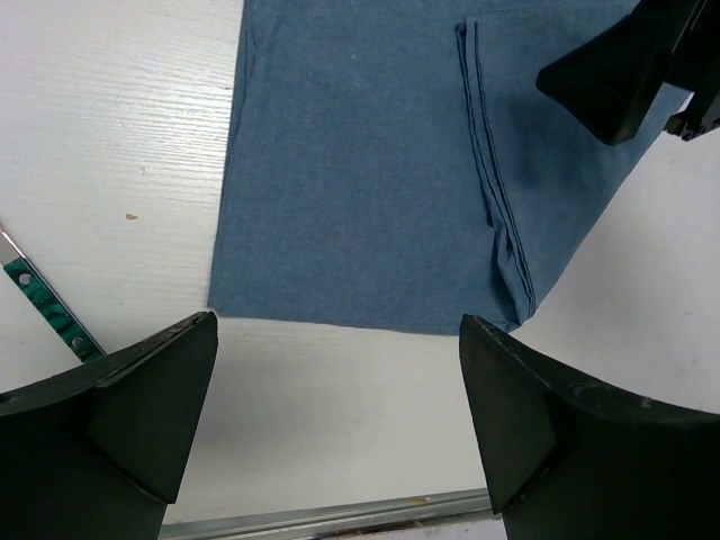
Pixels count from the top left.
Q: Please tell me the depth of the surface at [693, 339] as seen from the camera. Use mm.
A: About 438 mm.
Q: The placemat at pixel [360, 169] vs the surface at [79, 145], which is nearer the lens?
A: The surface at [79, 145].
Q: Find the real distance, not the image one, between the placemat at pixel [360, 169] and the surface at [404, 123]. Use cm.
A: About 5 cm.
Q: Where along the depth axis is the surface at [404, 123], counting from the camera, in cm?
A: About 32 cm.
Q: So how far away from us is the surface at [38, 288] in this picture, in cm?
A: About 26 cm.
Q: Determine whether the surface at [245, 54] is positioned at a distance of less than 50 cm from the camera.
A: Yep.
